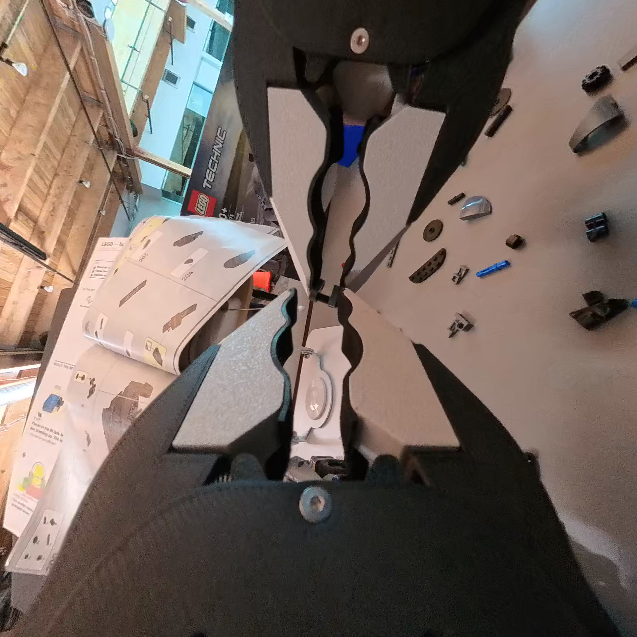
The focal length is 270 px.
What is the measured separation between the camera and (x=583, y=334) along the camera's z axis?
0.16 metres

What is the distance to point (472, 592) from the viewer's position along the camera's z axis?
0.130ft

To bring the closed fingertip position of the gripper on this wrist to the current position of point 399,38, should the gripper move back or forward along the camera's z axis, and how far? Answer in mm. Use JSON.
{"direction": "back", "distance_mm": 71}

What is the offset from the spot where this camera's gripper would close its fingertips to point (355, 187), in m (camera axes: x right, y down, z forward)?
(0.066, -0.220, 0.329)

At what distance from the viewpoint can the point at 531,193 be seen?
0.679 ft

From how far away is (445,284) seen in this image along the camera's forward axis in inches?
10.20

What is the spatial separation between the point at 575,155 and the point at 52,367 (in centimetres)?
63.2

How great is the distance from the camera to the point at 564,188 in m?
0.19

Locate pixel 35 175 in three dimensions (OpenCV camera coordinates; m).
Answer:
(-4.196, -2.116, 3.960)

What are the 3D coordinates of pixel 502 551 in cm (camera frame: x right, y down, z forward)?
(3.0, 3.8, 4.3)

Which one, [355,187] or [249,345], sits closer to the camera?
[249,345]

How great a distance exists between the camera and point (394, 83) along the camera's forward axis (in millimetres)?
91

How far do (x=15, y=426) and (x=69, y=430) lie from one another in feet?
19.49

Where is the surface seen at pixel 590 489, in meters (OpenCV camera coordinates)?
(0.146, 0.092, 0.144)

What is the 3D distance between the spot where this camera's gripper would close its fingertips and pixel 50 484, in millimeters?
434

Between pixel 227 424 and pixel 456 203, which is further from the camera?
pixel 456 203

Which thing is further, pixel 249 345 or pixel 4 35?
pixel 4 35

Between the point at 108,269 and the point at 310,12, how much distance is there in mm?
455

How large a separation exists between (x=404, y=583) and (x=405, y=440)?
2.7 centimetres

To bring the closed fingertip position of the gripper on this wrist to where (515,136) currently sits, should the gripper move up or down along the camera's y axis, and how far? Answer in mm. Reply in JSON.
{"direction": "up", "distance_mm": 141}

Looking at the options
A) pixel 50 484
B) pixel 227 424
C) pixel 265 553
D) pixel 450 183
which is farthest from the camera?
pixel 50 484

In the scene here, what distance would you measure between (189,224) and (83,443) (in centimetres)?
30.8

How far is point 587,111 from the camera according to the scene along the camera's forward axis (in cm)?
18.6

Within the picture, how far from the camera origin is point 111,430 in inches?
11.37

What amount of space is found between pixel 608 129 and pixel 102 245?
1.952ft

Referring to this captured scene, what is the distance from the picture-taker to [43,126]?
3.58 meters

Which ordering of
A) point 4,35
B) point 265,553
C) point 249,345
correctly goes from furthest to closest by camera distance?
point 4,35 > point 249,345 > point 265,553
